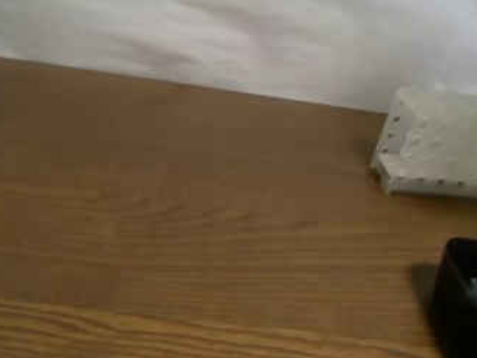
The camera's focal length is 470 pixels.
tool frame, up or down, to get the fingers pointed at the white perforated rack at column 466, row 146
down
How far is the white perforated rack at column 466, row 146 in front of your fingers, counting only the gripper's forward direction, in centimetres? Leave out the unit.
35
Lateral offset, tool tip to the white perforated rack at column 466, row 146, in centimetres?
right by 22
